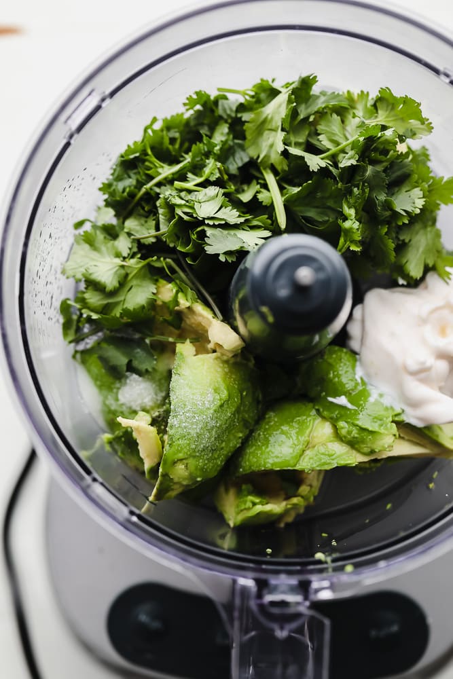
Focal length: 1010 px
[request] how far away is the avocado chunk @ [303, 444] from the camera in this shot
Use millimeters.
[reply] 369 millimeters.
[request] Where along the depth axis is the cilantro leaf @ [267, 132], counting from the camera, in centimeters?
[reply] 37.8 centimeters.
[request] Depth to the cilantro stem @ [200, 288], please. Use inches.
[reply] 15.0 inches.
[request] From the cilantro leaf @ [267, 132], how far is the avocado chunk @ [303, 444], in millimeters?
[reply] 117 millimeters.
